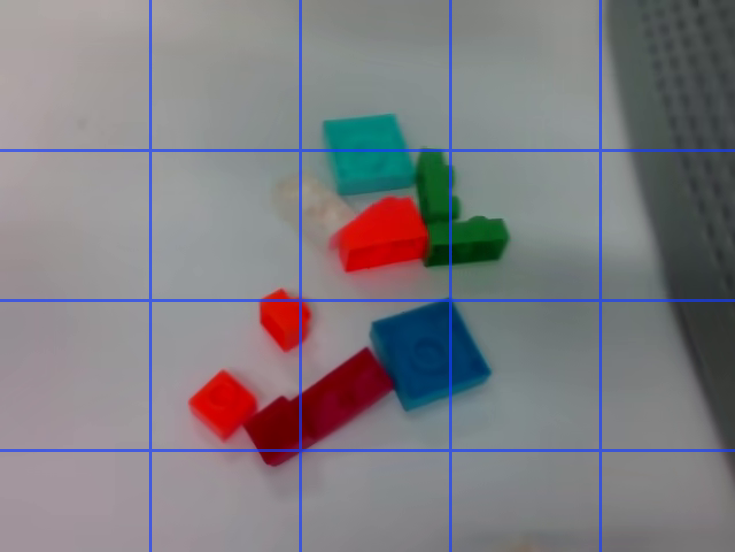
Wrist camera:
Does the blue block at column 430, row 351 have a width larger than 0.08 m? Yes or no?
no
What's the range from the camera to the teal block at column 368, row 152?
0.281 m
